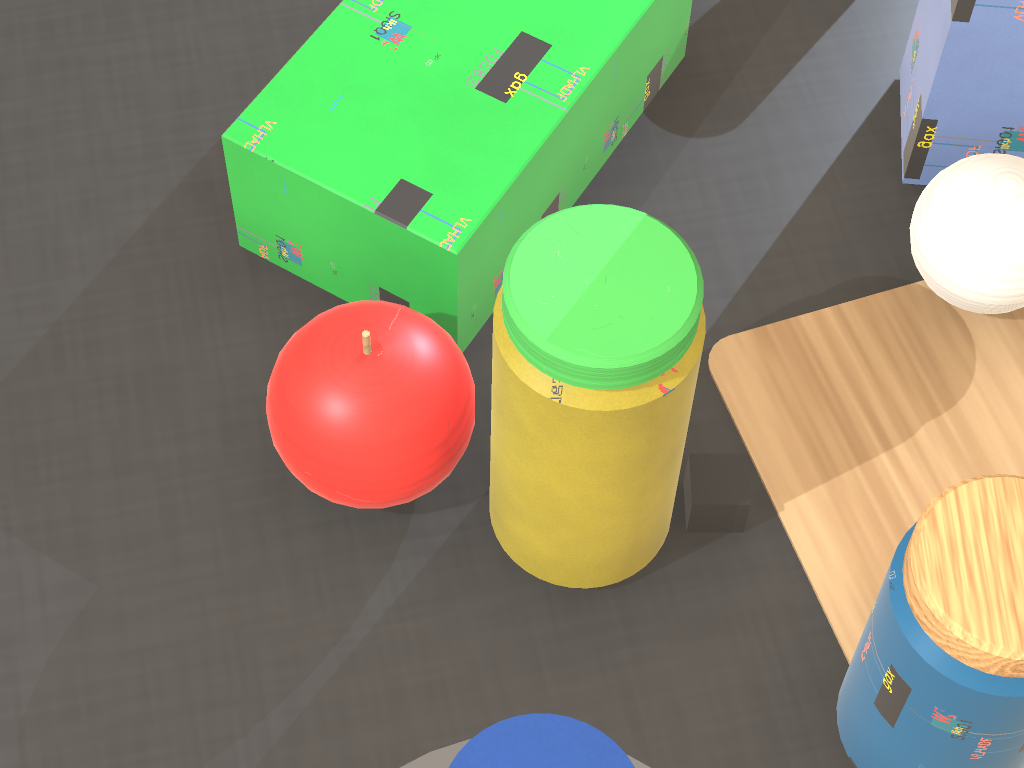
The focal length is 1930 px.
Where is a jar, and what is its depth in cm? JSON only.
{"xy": [592, 392], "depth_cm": 53.8}
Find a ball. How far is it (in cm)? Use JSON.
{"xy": [973, 233], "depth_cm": 65.8}
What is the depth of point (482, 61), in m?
0.677
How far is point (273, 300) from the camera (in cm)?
69.9
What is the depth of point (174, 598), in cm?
63.4
